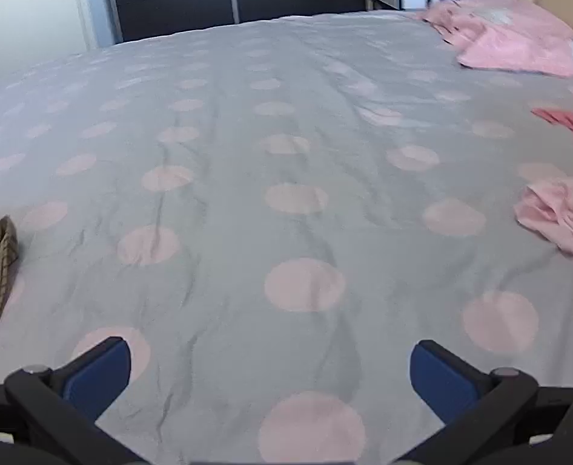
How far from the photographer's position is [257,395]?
0.316 metres

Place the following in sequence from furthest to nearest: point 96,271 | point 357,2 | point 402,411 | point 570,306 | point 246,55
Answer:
point 357,2 → point 246,55 → point 96,271 → point 570,306 → point 402,411

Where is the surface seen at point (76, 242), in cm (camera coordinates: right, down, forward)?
(-24.5, 1.1, 49.2)

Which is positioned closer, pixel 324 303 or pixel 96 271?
pixel 324 303

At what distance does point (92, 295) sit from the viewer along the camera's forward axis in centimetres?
41.4

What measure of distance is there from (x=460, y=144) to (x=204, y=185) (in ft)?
1.194

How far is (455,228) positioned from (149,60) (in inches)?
41.76

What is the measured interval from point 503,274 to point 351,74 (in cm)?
63.9

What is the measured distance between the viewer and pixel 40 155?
0.722 m

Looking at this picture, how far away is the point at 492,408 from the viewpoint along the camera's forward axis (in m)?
0.075

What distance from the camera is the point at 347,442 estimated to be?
27.9 cm

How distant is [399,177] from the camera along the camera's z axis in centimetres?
55.1

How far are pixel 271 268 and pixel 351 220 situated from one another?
0.110m

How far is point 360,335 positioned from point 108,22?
2552 millimetres

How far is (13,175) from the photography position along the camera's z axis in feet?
2.192

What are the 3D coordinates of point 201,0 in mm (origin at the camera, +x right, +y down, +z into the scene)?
(-468, -1300, 2286)

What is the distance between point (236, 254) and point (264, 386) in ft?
0.531

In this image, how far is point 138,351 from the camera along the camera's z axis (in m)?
0.355

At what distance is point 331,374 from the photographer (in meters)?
0.327

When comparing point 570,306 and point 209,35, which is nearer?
point 570,306

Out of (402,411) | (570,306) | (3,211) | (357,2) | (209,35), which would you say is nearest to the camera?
(402,411)

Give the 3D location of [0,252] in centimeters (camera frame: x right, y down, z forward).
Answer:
(-31.3, 2.2, 43.0)

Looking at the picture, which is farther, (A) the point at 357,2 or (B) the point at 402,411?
(A) the point at 357,2
